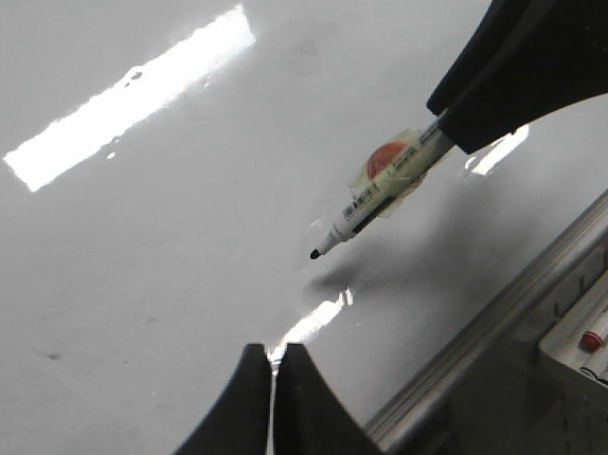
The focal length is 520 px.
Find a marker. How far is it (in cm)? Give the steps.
Location: (394, 169)
Edge pixels: (362, 177), (393, 208)
Size in pixels = √((393 - 362)² + (208 - 177)²) = 44 px
Real size ≈ 2.2 cm
Depth = focal length × real size / size in pixels = 520 × 2.2 / 44 = 26.0 cm
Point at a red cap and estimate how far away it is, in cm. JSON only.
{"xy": [592, 341], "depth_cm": 45.0}
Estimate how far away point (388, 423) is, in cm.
27.9
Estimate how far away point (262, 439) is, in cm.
7.7
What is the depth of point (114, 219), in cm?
28.2
